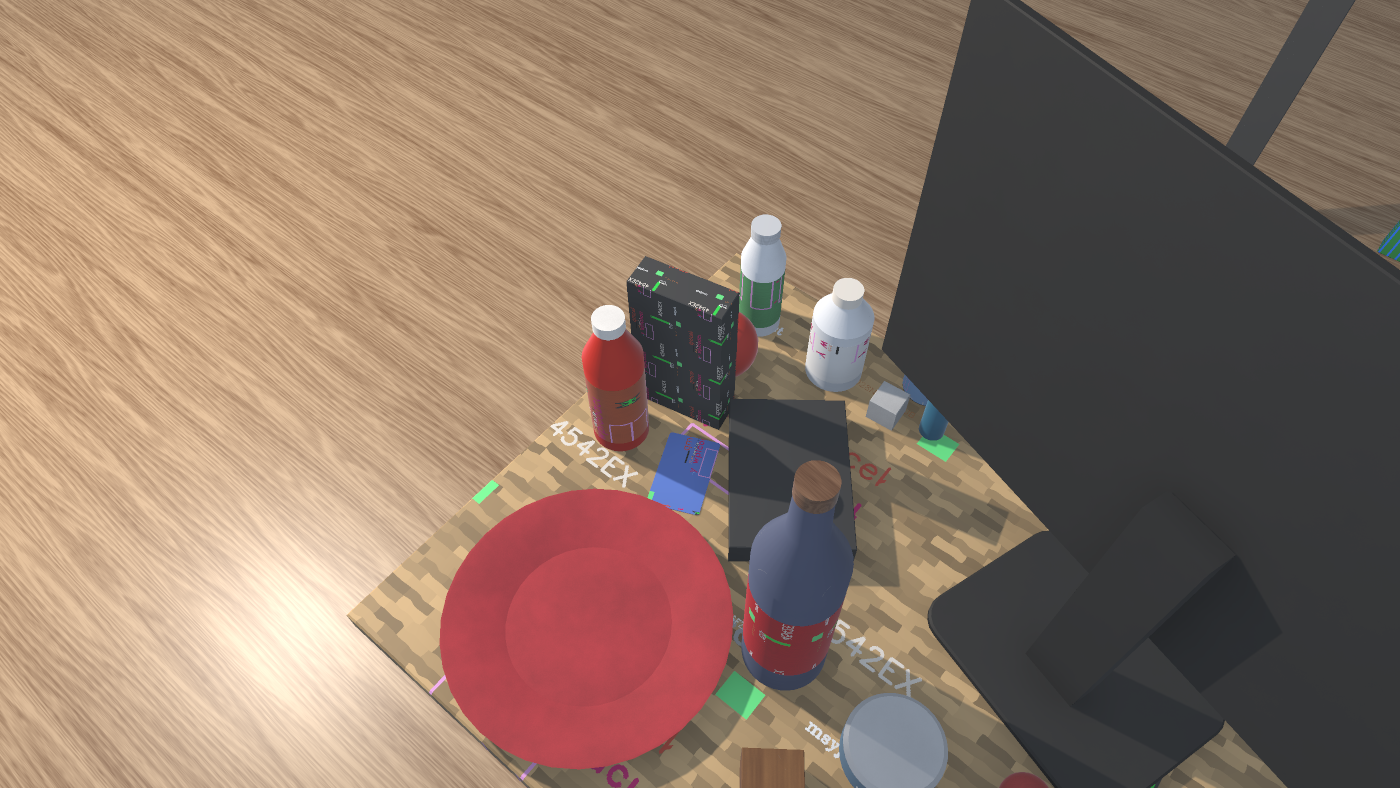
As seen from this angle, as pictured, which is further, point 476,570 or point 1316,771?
point 476,570

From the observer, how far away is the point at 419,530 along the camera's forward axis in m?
1.680

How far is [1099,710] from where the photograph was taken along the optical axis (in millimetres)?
810

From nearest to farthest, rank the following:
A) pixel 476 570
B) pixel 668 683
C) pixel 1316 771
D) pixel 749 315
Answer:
pixel 1316 771, pixel 668 683, pixel 476 570, pixel 749 315

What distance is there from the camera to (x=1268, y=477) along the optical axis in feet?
1.805

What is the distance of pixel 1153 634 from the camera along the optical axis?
2.330ft

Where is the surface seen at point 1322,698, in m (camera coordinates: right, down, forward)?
(0.387, 0.189, 0.590)

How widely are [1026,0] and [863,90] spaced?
62.2 cm

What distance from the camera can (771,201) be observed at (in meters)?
2.156

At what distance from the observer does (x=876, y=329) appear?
194.2cm

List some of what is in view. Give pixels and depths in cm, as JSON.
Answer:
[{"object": "bottle", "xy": [797, 584], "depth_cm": 66.7}]

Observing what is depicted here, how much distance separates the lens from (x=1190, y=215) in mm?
517

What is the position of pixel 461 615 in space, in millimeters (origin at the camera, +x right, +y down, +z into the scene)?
(-214, 199, 853)

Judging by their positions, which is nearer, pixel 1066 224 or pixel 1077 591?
pixel 1066 224

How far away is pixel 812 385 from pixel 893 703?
1.159 feet

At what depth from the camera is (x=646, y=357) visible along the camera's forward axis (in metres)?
0.944

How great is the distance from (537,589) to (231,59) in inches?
85.36

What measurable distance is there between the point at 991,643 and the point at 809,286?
4.097ft
